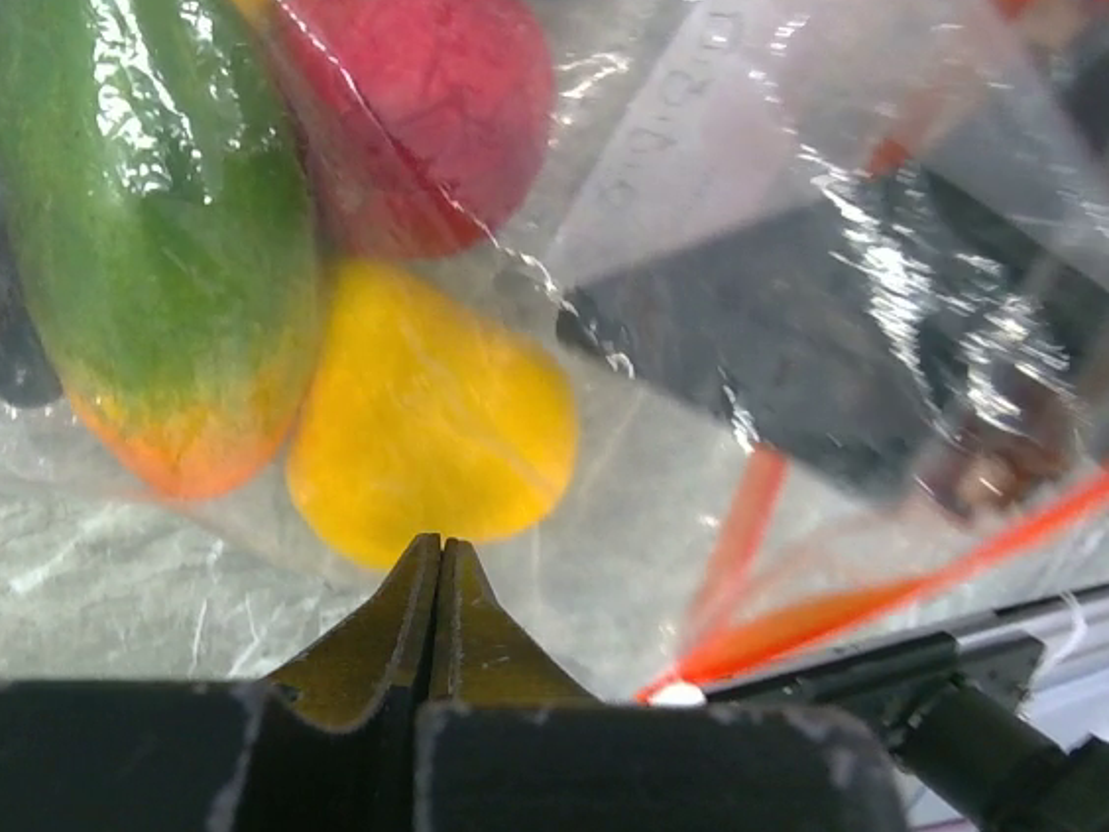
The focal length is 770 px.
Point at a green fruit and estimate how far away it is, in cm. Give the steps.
Location: (146, 148)
Edge pixels: (18, 259), (307, 200)
Size in the image = √((307 − 18)² + (259 − 200)²) = 295 px
Physical size ≈ 5.1 cm
Depth = focal length × physical size / size in the image = 770 × 5.1 / 295 = 13.3 cm
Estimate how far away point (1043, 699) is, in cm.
53.0
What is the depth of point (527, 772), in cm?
3.1
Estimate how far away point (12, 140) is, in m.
0.12
